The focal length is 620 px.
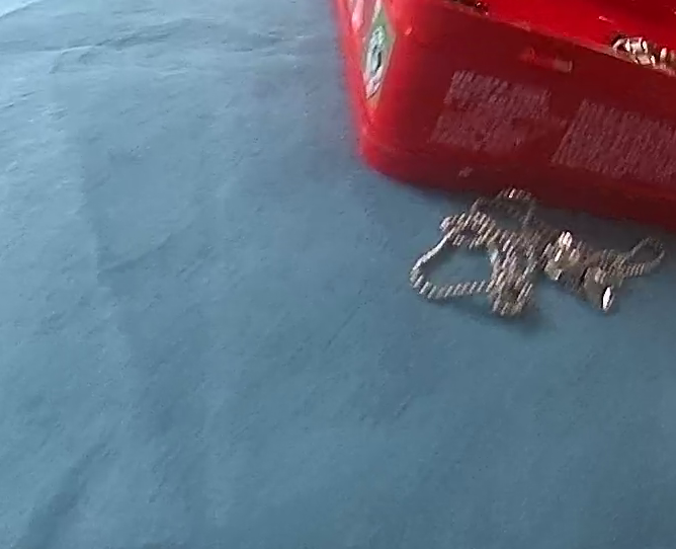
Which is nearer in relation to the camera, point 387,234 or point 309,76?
point 387,234

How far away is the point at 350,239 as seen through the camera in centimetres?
19.0

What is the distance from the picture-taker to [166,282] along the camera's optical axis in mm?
167

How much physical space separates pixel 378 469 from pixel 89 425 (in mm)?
72

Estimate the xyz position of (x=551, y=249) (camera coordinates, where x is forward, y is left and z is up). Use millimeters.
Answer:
(201, -71, 10)

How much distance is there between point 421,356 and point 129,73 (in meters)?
0.15

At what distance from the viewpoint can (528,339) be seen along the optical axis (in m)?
0.18

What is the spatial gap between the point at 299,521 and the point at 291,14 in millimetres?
223

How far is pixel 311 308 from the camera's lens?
171 millimetres

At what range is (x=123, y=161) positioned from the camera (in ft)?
0.64

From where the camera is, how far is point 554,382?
0.17 metres

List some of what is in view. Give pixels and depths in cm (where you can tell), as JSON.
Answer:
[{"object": "red box", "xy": [610, 141], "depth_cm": 19.7}, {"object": "silver bead chain", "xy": [530, 256]}]

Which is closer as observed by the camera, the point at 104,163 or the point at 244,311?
the point at 244,311

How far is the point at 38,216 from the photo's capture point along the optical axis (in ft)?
0.57

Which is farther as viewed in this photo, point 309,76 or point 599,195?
point 309,76

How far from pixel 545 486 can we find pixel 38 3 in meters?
0.29

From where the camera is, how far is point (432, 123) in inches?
7.59

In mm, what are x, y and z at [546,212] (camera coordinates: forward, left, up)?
(219, -76, 25)
